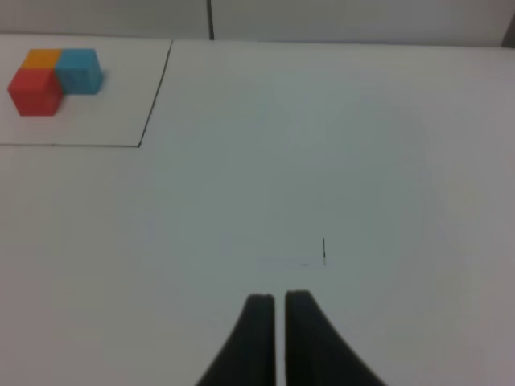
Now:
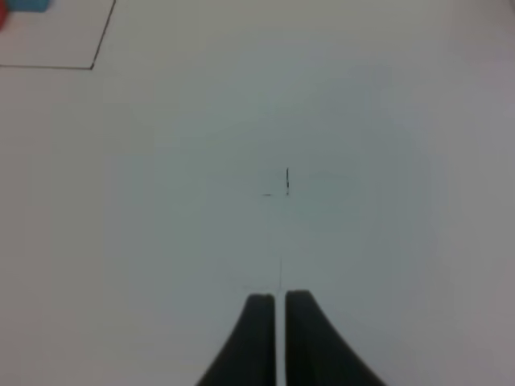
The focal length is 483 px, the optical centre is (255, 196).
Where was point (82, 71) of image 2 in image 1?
[129, 149]
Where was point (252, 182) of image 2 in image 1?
[289, 254]
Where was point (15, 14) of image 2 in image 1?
[69, 97]
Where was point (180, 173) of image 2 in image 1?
[220, 245]
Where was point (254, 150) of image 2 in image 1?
[290, 222]
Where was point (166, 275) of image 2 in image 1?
[206, 348]
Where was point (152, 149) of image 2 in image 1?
[193, 222]
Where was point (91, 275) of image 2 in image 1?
[134, 348]
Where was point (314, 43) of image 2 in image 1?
[346, 117]
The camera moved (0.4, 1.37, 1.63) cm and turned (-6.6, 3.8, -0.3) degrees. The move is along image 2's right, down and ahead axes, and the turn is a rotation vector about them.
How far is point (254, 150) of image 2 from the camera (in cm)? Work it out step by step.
Same point in image 1: (290, 222)
Lens distortion: small
With the camera's turn undone = (290, 222) rotated by (6.6, -3.8, 0.3) degrees = (258, 166)
Shift in y = 166 - 150 = 16 px
Pixels from centre = 166 - 196 = -30 px
Depth = (focal length * move down - pixels from centre * move ahead) / shift = (483 * 1.37 - (-30) * 1.63) / 16 = (661.71 - (-48.9)) / 16 = 710.61 / 16 = 44.4 cm
